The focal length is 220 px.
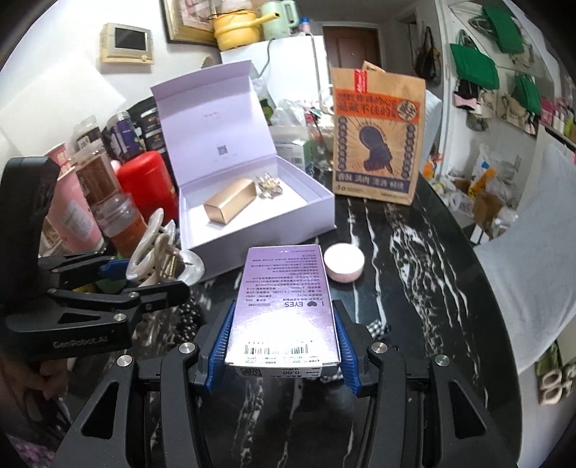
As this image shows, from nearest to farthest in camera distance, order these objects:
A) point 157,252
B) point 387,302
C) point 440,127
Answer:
point 157,252 → point 387,302 → point 440,127

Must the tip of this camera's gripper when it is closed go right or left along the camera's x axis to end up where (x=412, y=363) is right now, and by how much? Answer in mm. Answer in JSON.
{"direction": "right", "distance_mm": 51}

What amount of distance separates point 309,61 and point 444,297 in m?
1.086

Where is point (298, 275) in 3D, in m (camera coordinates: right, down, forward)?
(0.008, 0.017, 0.127)

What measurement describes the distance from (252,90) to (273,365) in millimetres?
524

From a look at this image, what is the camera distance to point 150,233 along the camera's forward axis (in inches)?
6.66

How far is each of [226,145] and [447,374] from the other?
0.481 m

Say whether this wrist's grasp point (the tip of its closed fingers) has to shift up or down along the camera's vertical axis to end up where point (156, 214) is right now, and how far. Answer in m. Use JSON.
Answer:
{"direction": "up", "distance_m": 0.067}

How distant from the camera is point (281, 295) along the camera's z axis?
115 millimetres

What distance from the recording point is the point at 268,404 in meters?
0.167

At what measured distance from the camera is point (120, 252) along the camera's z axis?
1.007 feet

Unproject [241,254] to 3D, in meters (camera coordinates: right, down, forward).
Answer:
(-0.057, 0.011, 0.293)

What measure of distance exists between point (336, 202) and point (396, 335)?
258 mm

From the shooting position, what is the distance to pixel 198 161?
40.9 cm

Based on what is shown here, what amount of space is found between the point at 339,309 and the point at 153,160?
391mm

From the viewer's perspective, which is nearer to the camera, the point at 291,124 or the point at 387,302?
the point at 387,302

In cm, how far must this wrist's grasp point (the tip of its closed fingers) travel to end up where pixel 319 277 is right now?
2.7

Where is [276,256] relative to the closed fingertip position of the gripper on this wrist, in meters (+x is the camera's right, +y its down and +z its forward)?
(-0.006, -0.030, 0.013)

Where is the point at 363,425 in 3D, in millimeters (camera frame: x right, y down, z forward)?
(70, 158, 138)

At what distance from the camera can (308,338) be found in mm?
92

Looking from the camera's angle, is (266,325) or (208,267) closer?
(266,325)

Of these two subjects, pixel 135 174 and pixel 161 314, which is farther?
pixel 135 174

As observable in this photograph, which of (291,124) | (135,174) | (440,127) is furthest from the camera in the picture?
(440,127)

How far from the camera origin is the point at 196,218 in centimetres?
40.9

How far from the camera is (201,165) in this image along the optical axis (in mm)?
413

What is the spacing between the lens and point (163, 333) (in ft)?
0.770

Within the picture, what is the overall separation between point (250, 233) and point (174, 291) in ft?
0.493
